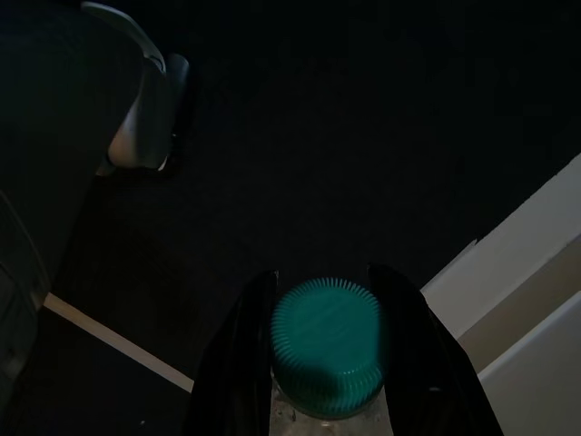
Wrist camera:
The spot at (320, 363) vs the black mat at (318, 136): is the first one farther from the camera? No.
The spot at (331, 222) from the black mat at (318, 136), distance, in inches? Approximately 5.4 in.
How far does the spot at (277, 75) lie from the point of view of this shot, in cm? Roughly 50.7 cm.
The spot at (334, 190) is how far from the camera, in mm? Somewhere near 566 mm.
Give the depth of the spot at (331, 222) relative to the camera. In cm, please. Looks like 58.2 cm.
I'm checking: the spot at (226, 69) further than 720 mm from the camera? No.
